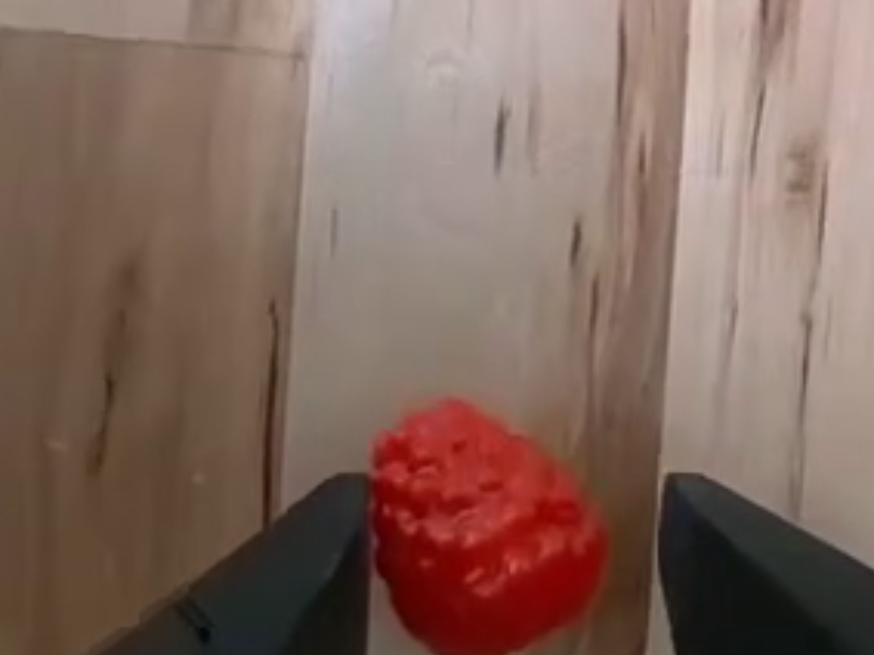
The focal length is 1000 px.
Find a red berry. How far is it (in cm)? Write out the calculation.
Location: (486, 529)
Endpoints: (420, 411), (535, 641)
Apparent span = √((535 − 420)² + (641 − 411)²) = 257 px
Actual span ≈ 2.8 cm
Depth = focal length × actual span / apparent span = 1000 × 2.8 / 257 = 10.9 cm
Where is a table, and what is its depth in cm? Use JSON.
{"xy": [94, 156], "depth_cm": 11.4}
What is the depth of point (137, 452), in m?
0.11
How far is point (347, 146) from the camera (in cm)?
11.6
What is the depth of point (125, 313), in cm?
11.4
